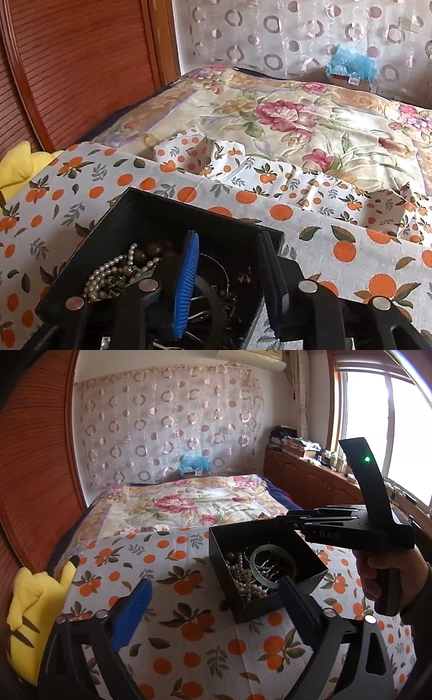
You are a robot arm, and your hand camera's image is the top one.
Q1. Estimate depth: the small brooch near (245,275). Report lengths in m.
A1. Approximately 0.170 m.

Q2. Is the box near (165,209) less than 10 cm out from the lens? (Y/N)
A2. N

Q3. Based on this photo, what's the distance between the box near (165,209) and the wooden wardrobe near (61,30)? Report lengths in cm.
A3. That's roughly 90.8 cm.

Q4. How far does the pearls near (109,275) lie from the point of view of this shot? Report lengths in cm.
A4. The depth is 16.7 cm.

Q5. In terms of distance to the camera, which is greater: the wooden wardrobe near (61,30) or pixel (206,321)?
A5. Looks like the wooden wardrobe near (61,30).

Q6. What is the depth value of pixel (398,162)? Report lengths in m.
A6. Roughly 0.665 m from the viewpoint.

